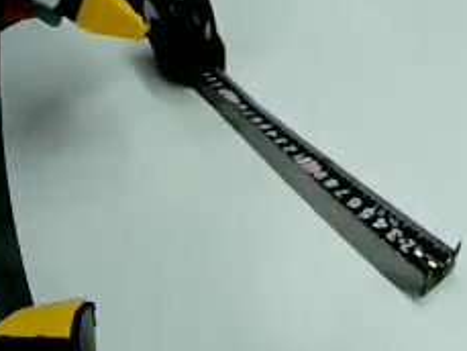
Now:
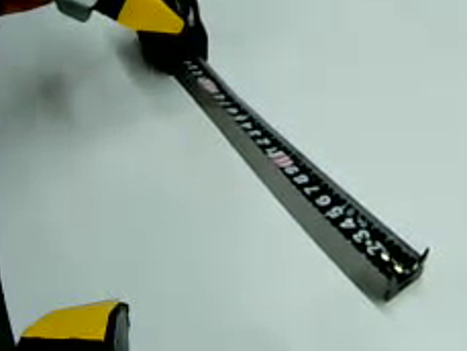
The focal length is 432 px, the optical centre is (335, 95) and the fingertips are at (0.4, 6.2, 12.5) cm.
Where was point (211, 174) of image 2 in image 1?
[234, 180]
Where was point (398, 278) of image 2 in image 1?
[434, 273]
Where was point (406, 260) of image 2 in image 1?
[440, 255]
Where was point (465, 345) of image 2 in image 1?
out of view
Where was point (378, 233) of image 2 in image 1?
[410, 231]
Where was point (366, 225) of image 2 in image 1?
[397, 224]
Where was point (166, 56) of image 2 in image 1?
[183, 68]
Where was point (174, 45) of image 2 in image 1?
[187, 57]
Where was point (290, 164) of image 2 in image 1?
[319, 169]
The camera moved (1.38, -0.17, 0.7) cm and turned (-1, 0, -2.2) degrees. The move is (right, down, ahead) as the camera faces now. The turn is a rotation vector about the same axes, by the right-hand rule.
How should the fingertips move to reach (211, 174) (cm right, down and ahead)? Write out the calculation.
Same point in image 1: (234, 180)
Lens distortion: too large to triangulate
Estimated depth: about 25.0 cm
Right of the camera: about -7.5 cm
Down from the camera: about 4.7 cm
From the fingertips = (right, down, depth) - fingertips = (-7.5, 4.7, 25.0) - (0.4, 6.2, 12.5) = (-7.9, -1.5, 12.5) cm
Between the fingers? no
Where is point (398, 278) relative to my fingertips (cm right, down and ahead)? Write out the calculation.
Same point in image 1: (434, 273)
Lens distortion: large, but it has little effect on this depth
With the camera's turn undone = (434, 273) rotated by (1, 0, 2.2) degrees = (427, 268)
Parallax in x = 427 - 398 = 29 px
Pixels from centre = 427 - 335 = 92 px
Depth = (focal length * move right - pixels from centre * move ahead) / parallax = (432 * 1.38 - 92 * 0.7) / 29 = (596.16 - 64.4) / 29 = 531.76 / 29 = 18.3 cm
Right of the camera: about 2.9 cm
Down from the camera: about 8.3 cm
From the fingertips = (right, down, depth) - fingertips = (2.9, 8.3, 18.3) - (0.4, 6.2, 12.5) = (2.5, 2.1, 5.8) cm
Between the fingers? no
